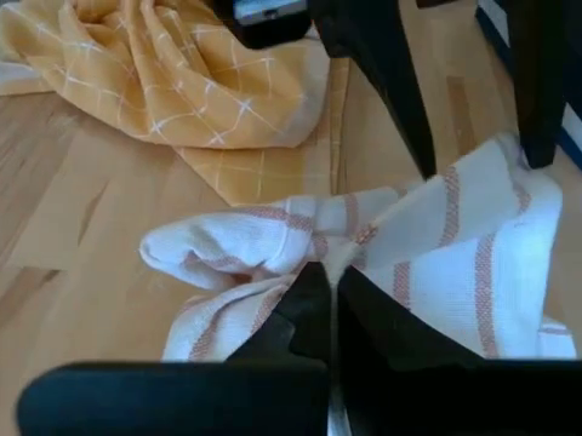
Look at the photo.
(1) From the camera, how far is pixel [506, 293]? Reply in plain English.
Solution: Roughly 14.7 centimeters from the viewpoint.
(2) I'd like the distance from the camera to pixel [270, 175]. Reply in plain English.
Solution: 28.7 centimeters from the camera.
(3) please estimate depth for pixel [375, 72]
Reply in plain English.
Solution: 12.9 centimeters from the camera.
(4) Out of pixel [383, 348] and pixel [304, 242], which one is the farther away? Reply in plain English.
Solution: That would be pixel [304, 242].
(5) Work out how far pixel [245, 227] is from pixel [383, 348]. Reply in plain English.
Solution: Somewhere around 12.0 centimeters.
